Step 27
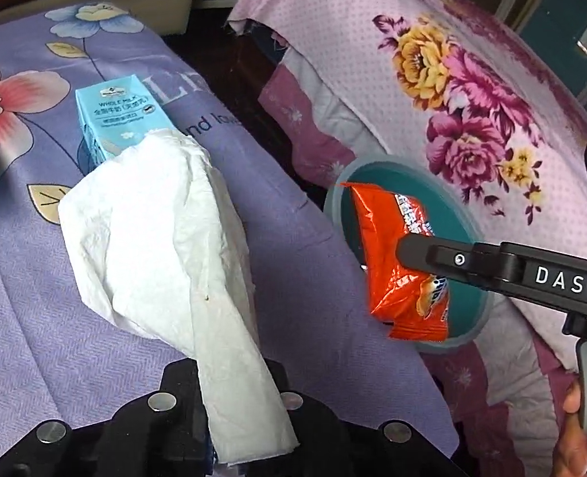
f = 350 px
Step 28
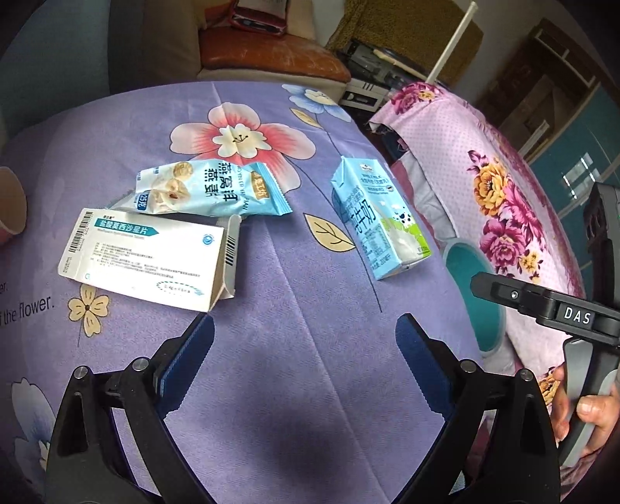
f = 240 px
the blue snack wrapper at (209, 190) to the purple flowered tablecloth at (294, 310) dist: 11 cm.
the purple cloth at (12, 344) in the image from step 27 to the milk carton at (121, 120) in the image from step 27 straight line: 15 cm.
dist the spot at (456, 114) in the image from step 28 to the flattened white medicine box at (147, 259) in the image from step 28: 74 cm.
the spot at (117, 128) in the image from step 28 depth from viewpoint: 19 cm.
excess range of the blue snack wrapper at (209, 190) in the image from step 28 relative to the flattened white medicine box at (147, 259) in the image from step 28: 3 cm.
